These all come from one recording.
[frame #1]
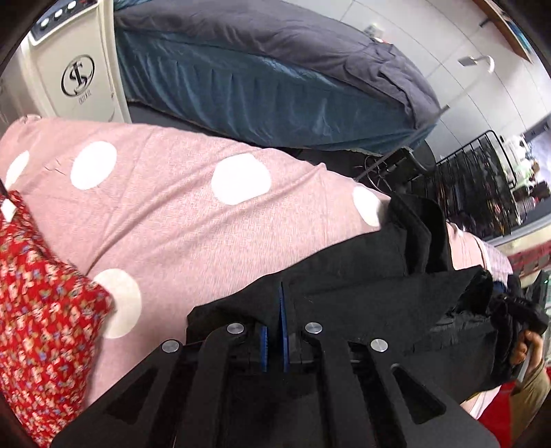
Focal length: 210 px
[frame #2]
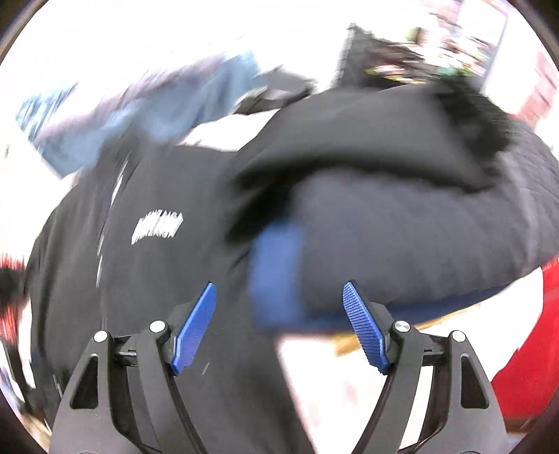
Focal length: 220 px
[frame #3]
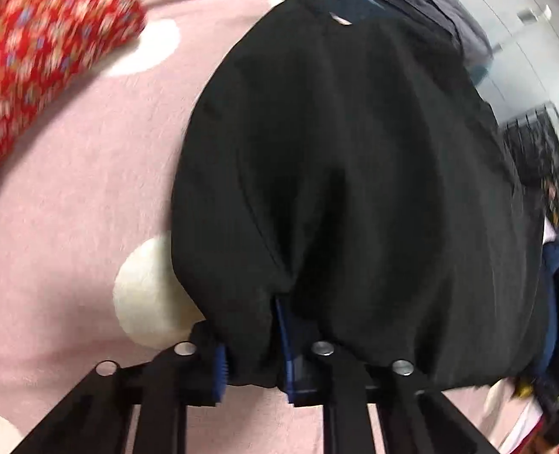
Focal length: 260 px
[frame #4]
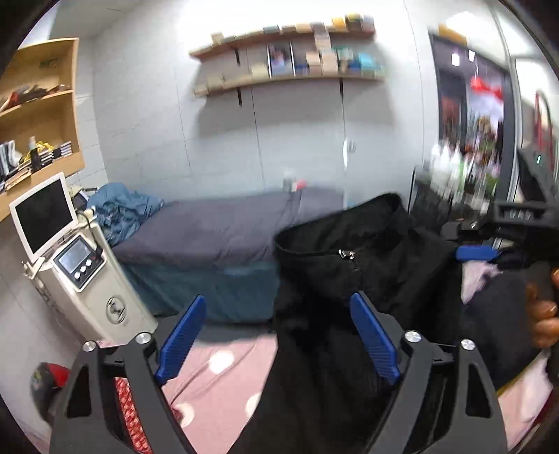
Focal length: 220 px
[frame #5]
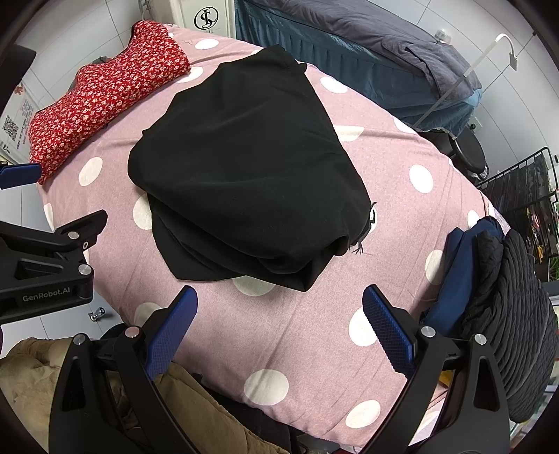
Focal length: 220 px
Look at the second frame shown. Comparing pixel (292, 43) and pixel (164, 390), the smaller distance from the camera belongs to pixel (164, 390).
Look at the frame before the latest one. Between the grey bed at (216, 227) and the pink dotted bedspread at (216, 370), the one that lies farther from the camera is the grey bed.
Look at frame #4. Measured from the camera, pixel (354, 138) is 130.2 centimeters away.
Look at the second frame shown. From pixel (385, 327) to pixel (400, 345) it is 1.2 centimeters.
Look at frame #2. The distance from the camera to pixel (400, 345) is 6.2 centimeters.
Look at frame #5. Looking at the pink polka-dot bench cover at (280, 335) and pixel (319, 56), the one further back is pixel (319, 56).
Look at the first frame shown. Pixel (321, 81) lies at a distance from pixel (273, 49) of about 19.1 centimeters.
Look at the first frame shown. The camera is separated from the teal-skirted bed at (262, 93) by 67.2 centimeters.
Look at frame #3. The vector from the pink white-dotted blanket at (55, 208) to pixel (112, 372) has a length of 10.4 centimeters.
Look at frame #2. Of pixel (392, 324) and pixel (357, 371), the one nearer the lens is pixel (392, 324).
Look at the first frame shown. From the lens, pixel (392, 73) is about 44.4 centimeters away.
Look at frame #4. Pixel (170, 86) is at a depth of 125.7 centimeters.
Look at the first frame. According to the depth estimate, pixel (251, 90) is 67.2 centimeters from the camera.
